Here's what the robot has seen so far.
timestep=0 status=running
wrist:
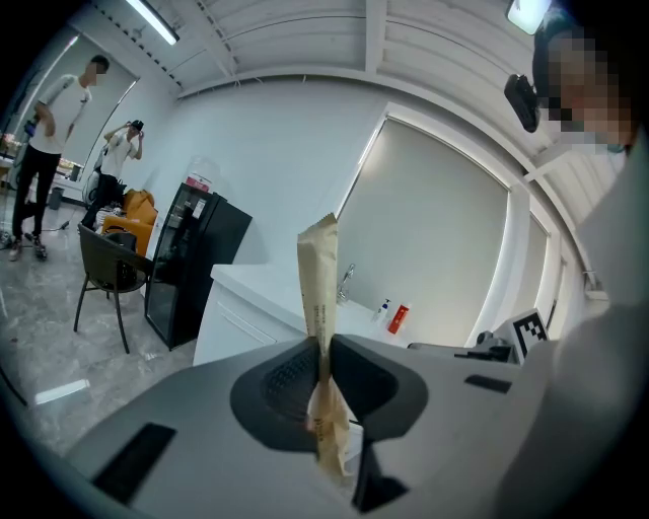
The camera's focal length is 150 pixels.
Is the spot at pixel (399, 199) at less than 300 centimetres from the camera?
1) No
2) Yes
2
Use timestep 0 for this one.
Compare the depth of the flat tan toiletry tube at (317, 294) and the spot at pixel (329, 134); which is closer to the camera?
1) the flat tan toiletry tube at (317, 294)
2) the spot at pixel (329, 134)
1
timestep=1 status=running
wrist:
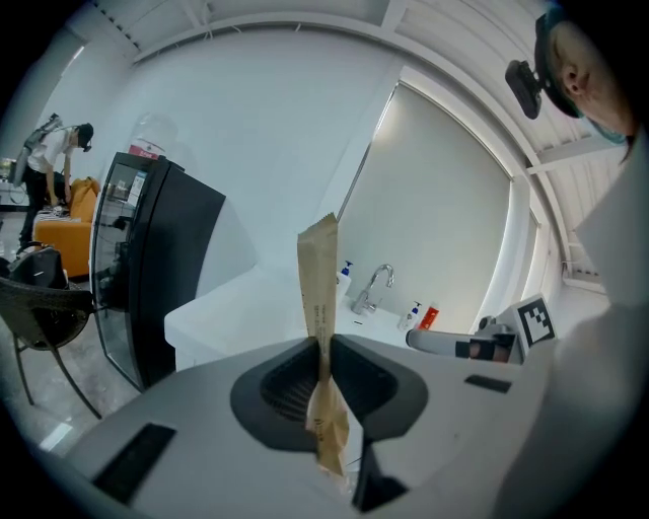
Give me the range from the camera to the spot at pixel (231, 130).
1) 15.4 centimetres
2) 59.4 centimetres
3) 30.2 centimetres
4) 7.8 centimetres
2
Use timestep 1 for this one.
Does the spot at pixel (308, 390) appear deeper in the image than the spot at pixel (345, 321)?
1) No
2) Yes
1
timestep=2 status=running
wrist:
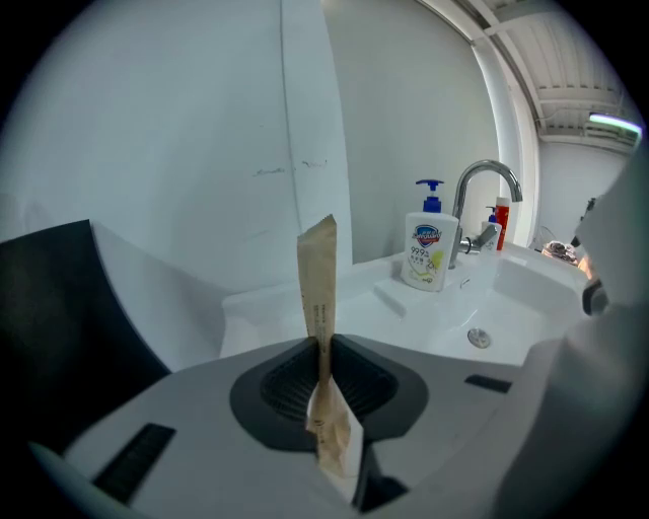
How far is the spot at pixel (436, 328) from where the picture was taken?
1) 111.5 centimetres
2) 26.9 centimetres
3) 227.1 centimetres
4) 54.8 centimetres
2
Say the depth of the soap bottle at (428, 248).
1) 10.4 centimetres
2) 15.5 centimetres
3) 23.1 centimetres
3
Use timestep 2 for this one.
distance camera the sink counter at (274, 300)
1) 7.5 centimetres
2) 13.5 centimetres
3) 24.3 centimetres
3
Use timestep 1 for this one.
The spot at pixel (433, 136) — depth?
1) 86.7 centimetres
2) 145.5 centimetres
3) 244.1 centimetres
1
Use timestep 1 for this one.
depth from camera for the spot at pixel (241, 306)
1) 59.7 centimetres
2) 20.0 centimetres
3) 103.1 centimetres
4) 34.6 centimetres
4
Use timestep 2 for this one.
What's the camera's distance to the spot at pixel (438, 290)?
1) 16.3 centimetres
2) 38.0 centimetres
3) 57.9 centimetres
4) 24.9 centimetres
4
